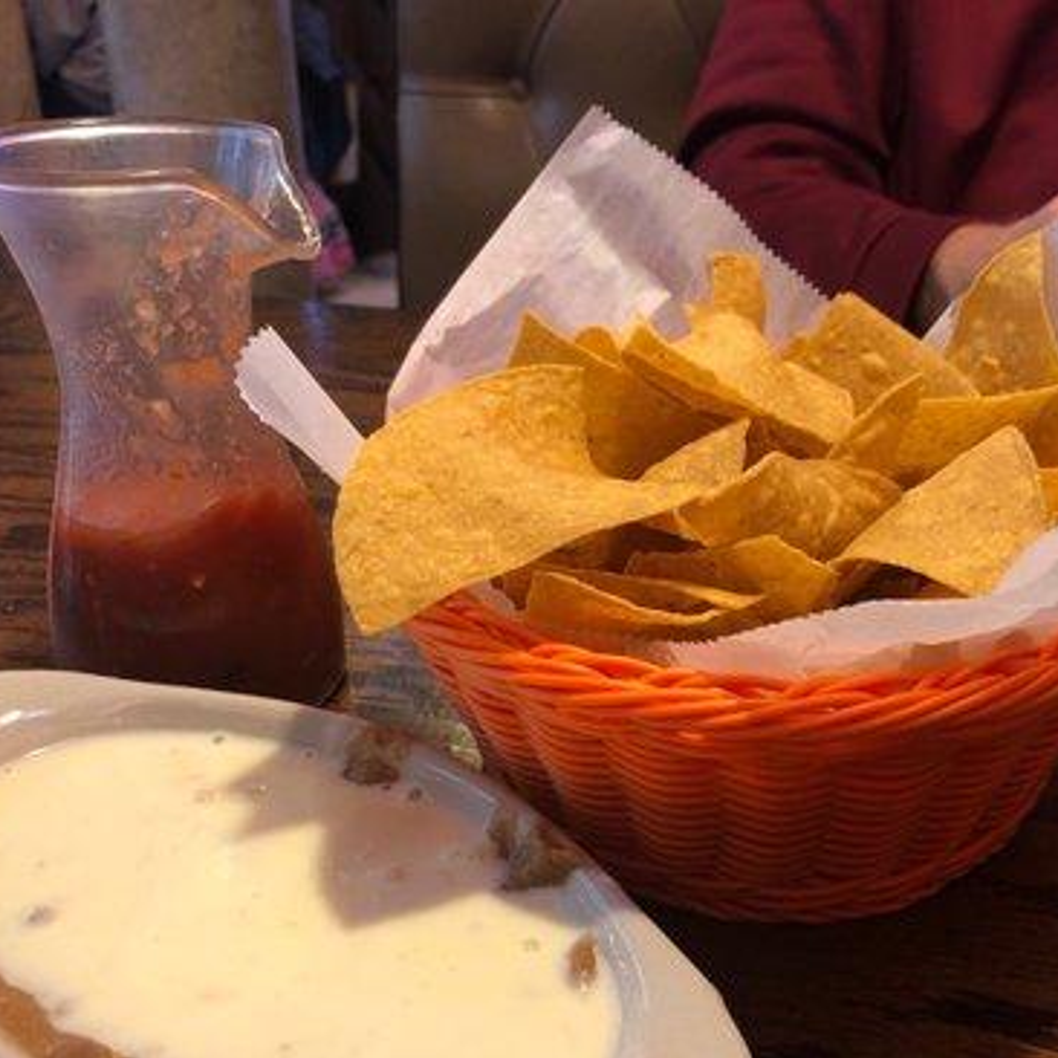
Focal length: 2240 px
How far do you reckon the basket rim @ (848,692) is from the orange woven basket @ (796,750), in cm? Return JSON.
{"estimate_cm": 1.8}
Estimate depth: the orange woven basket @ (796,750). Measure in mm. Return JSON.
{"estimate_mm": 507}
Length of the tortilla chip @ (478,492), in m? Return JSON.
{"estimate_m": 0.099}
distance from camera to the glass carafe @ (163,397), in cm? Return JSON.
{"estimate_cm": 59.2}
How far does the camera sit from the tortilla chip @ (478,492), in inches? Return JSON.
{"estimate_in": 21.7}
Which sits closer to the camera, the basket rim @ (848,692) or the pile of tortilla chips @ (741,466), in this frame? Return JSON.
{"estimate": "basket rim"}
